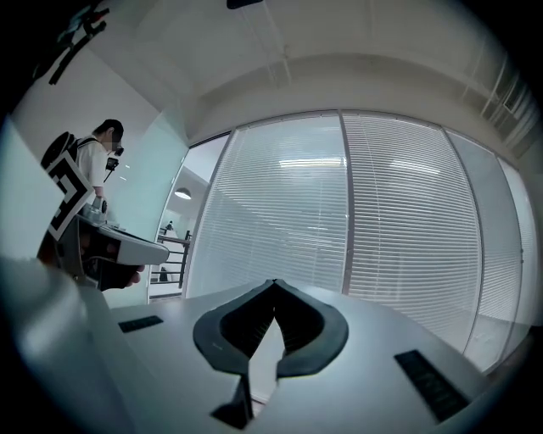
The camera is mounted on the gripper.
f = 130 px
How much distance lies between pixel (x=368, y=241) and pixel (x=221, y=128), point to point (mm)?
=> 1875 mm
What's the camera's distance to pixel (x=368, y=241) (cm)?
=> 56 cm
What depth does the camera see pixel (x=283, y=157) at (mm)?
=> 933 mm
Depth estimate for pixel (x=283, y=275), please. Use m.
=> 0.65 m
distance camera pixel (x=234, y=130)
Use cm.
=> 130 cm
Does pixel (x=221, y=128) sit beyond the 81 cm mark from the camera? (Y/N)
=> Y
